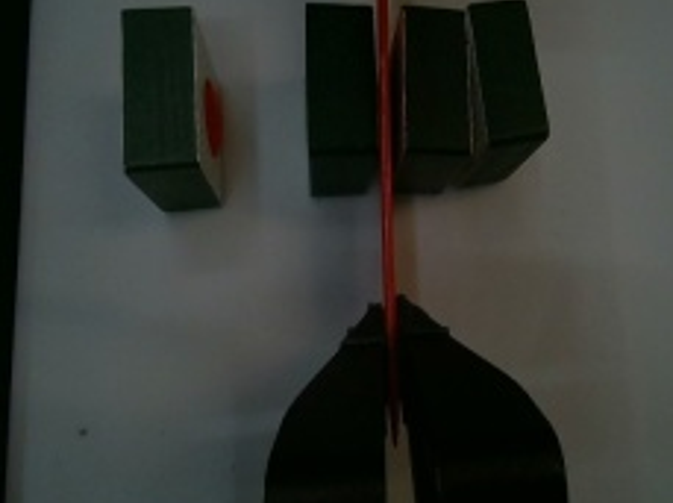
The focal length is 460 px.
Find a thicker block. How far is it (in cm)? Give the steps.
Pixel: (506, 104)
Opposite edges: (471, 91), (542, 94)
Apparent span = √((542 - 471)² + (94 - 91)²) = 71 px
Actual span ≈ 2.0 cm
Distance from the camera = focal length · actual span / apparent span = 460 · 2.0 / 71 = 13.0 cm
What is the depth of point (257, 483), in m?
0.144
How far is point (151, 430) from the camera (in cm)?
14.2
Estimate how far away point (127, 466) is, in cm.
14.0
